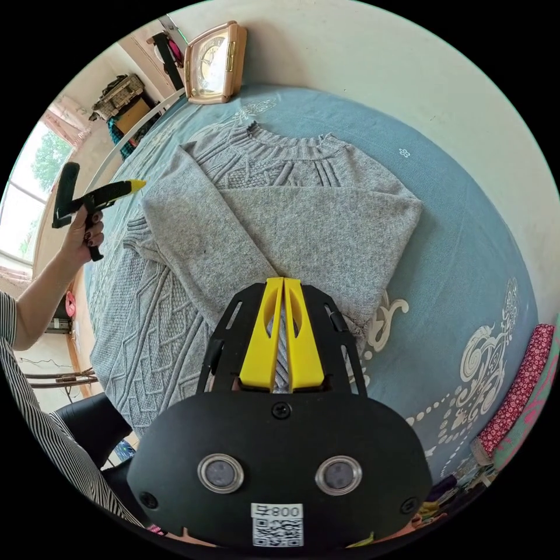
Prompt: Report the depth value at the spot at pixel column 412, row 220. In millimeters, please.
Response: 180 mm.

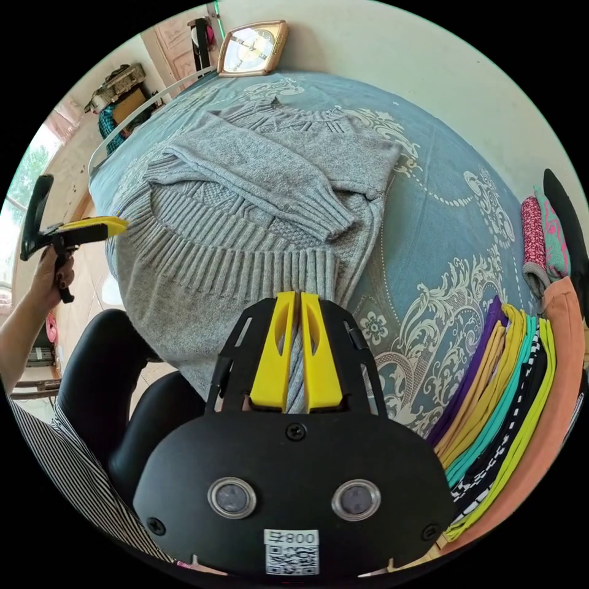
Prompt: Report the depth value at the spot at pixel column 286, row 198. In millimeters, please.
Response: 237 mm.

